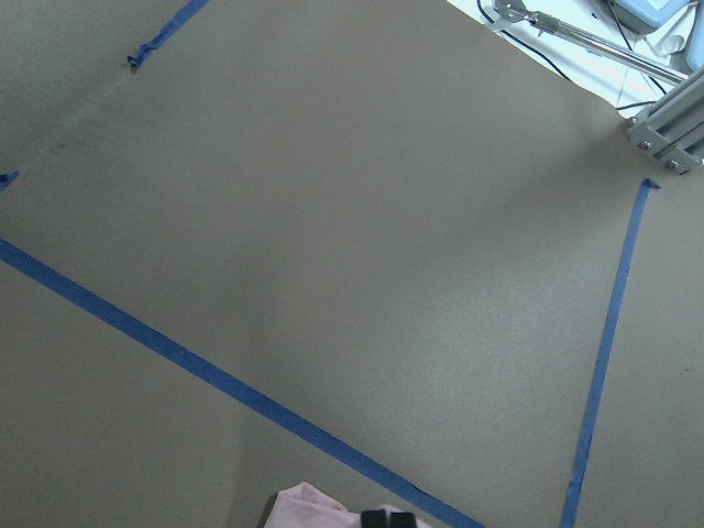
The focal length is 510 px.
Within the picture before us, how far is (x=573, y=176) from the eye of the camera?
0.45 metres

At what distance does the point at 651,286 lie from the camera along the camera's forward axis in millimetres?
424

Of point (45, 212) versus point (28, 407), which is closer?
point (28, 407)

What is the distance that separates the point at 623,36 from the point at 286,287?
0.69 meters

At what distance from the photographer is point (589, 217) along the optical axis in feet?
1.42

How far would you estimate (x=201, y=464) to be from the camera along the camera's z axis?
10.70 inches

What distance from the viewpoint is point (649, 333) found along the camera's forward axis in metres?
0.40

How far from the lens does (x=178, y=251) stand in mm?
313

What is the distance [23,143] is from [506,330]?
33.5 centimetres

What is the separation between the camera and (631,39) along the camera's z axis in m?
0.74

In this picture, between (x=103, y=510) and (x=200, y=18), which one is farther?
(x=200, y=18)

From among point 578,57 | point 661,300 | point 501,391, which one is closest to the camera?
point 501,391

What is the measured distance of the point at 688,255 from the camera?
1.482ft

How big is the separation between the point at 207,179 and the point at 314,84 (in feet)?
0.40

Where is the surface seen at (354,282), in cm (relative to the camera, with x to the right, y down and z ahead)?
(0.1, 1.0, 34.1)

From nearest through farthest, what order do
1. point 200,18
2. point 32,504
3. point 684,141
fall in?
point 32,504, point 200,18, point 684,141

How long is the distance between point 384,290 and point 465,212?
0.10 meters

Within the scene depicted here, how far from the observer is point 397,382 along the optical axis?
0.32 metres

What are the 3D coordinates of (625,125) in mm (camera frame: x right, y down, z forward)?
(262, -136, 490)

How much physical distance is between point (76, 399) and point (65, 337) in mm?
35

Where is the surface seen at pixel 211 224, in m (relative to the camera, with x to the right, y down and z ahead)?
(-0.090, -0.027, 0.326)

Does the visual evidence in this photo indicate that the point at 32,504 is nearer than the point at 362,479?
Yes

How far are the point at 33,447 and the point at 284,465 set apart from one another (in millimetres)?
126
